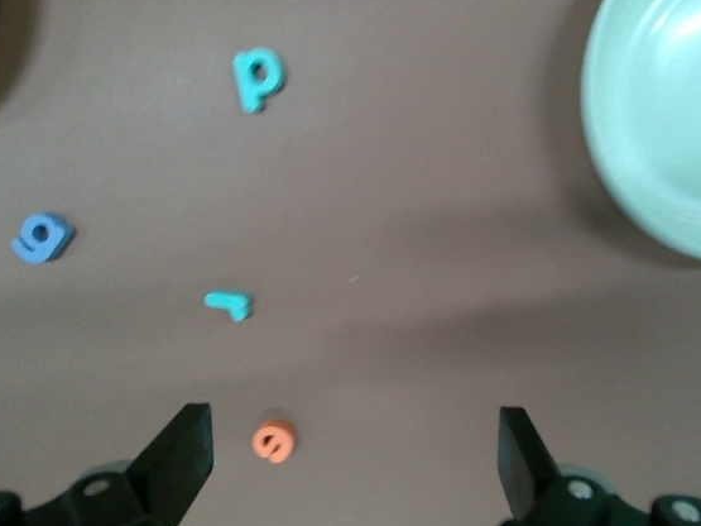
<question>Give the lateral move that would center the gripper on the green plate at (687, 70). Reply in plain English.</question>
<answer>Centering the tool tip on the green plate at (687, 70) calls for a sideways translation of 6.9 in right.</answer>
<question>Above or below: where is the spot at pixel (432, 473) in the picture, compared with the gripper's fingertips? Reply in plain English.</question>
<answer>In the picture, the spot at pixel (432, 473) is below the gripper's fingertips.</answer>
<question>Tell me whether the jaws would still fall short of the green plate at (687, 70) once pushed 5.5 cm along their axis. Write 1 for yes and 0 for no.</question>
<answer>1</answer>
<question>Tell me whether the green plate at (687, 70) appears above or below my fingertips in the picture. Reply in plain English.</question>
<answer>In the picture, the green plate at (687, 70) is above the fingertips.</answer>
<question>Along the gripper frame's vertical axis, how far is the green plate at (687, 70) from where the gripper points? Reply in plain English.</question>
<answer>For the arm to point straight at the green plate at (687, 70), its up/down shift in the end effector's frame is 5.5 in up.</answer>
